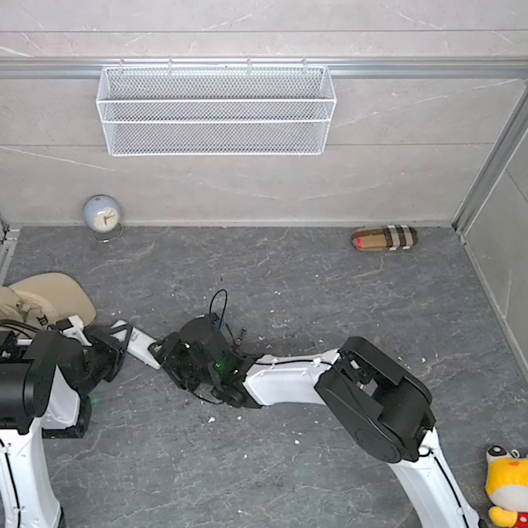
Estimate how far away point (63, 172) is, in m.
1.140
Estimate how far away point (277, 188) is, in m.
1.181
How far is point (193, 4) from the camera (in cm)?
85.6
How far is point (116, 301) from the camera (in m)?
1.087
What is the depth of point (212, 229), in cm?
122.3
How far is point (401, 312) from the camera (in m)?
1.069
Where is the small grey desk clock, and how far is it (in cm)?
(101, 214), 116.1 cm
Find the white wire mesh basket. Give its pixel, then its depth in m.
(135, 119), 0.953 m
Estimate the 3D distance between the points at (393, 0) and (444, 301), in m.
0.630
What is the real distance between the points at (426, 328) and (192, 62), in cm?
73.2
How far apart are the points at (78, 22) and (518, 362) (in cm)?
112.4
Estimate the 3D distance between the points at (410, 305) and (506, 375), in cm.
22.7
